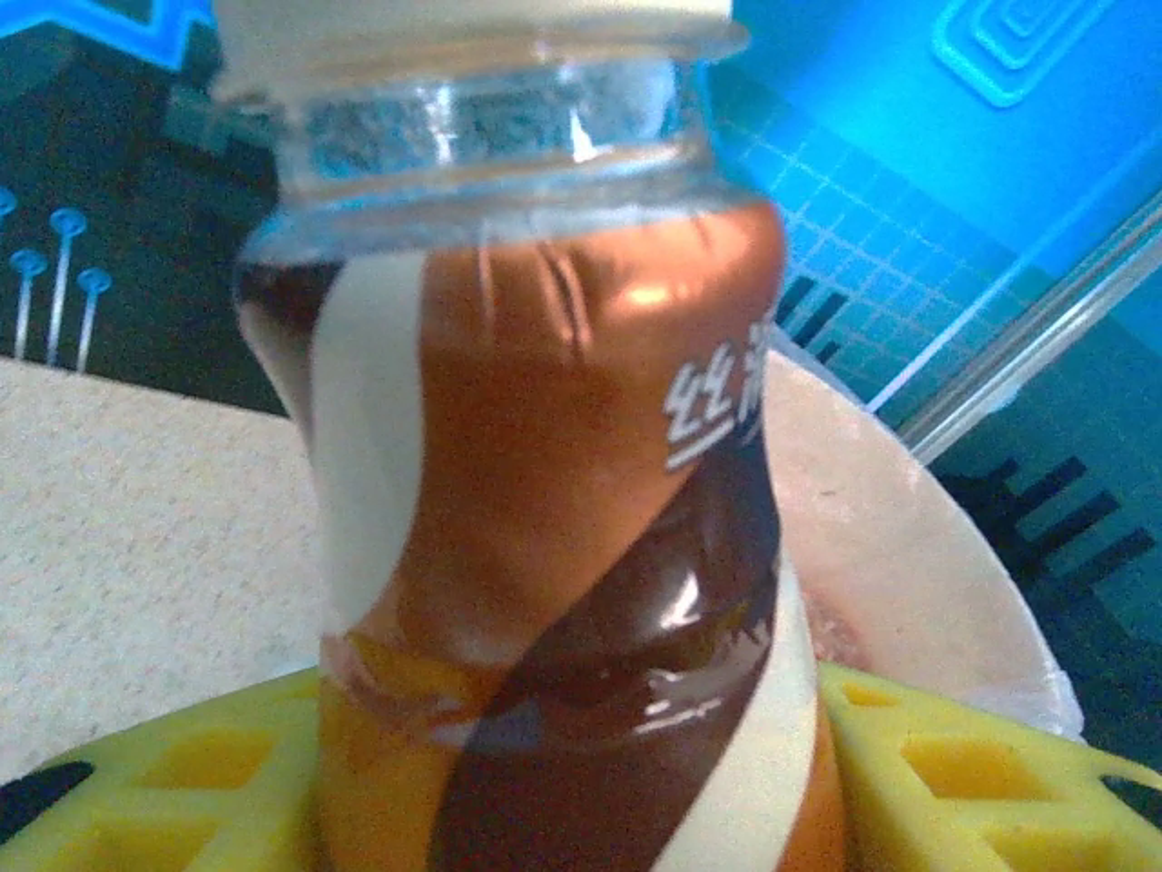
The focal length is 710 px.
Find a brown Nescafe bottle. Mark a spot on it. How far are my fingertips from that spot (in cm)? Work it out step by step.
Where the fingertips would meet: at (590, 694), depth ≈ 9.3 cm
Brown Nescafe bottle: at (511, 280), depth ≈ 4.9 cm
Ahead = object depth − fingertip depth = 4.9 − 9.3 = -4.4 cm
Right of the fingertips ≈ -0.6 cm
Down from the fingertips ≈ -4.5 cm
Straight-line distance = √(ahead² + right² + down²) = √((-4.4)² + (-0.6)² + (-4.5)²) = 6.3 cm
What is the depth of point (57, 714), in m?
0.372
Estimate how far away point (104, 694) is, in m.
0.389
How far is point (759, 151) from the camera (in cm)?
52.3
